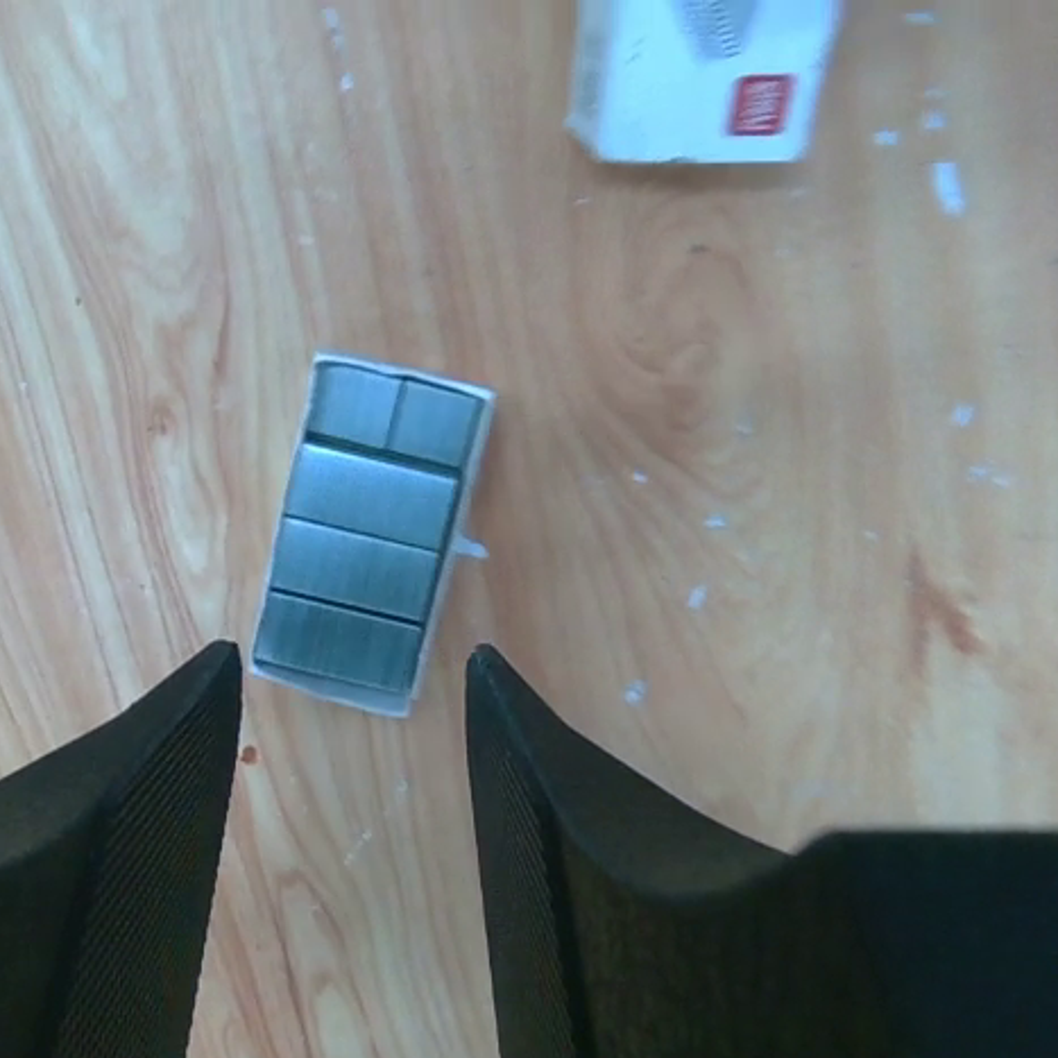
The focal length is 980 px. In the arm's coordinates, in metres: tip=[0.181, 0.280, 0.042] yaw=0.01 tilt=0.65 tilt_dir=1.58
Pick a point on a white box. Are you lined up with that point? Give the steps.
White box: at (696, 69)
Spot straight below the gripper: (355, 632)
Error right in the image ≈ 0.050 m
Error up in the image ≈ 0.088 m
Image right, in the arm's axes = (cos(yaw), sin(yaw)) = (cos(0.01), sin(0.01)) = (1.000, 0.010)
Image up, in the arm's axes = (-sin(yaw), cos(yaw)) = (-0.010, 1.000)
Move = error right · image right + error up · image up = 0.050 · (1.000, 0.010) + 0.088 · (-0.010, 1.000) = (0.049, 0.088) m
Target = tip + move = (0.181, 0.280) + (0.049, 0.088) = (0.230, 0.368) m
Length of the move = √(0.049² + 0.088²) = 0.101 m
Lined up (within 0.02 m)? 0.101 ≥ 0.02, so no
